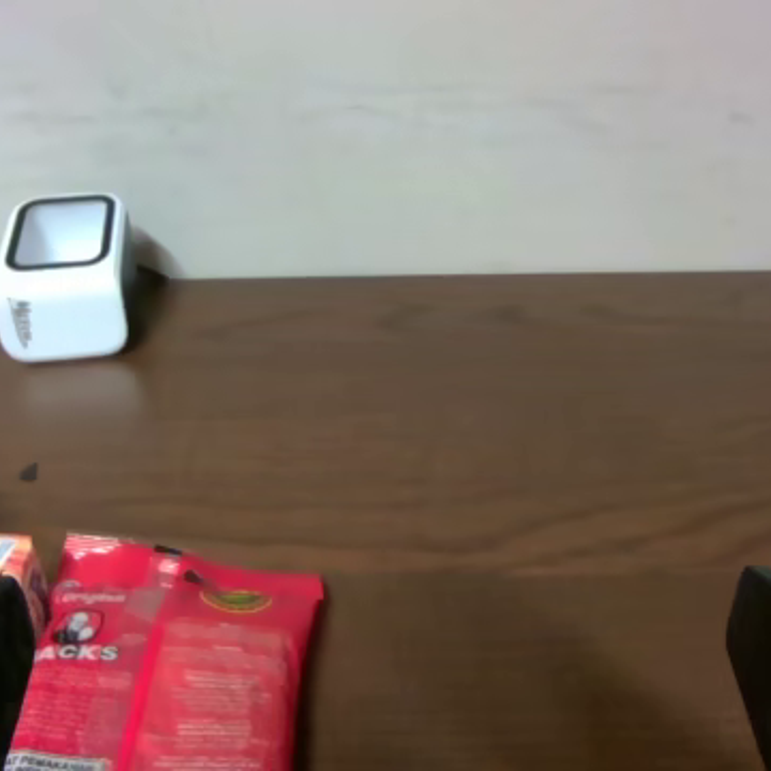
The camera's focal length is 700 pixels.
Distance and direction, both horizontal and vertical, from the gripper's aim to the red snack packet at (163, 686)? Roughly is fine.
Left by 3 inches and down by 5 inches.
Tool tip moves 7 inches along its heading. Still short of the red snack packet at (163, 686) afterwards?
No.
